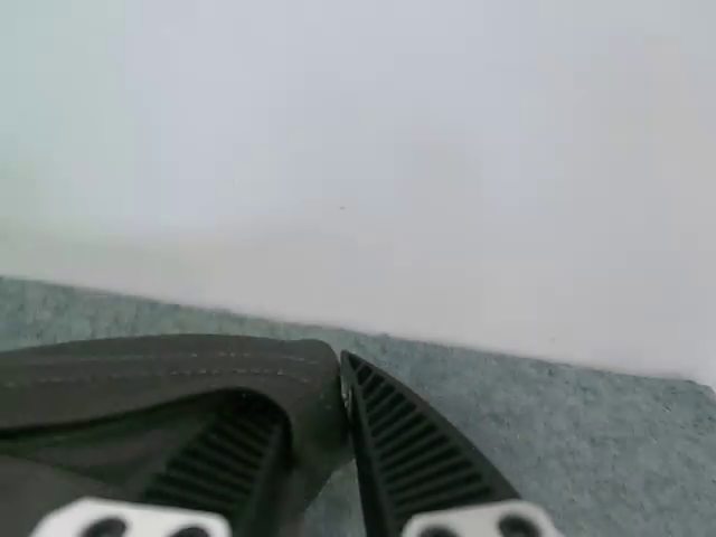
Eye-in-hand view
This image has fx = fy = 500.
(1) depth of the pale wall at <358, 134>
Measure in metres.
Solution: About 0.318 metres.
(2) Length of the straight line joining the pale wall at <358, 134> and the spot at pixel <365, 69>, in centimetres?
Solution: About 4.2 centimetres.
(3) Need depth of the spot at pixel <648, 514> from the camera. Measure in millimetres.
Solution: About 395 millimetres.
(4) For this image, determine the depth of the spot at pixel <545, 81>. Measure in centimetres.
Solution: About 29.3 centimetres.
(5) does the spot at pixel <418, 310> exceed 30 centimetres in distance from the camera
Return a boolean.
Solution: True
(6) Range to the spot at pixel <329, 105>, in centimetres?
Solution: About 30.4 centimetres.
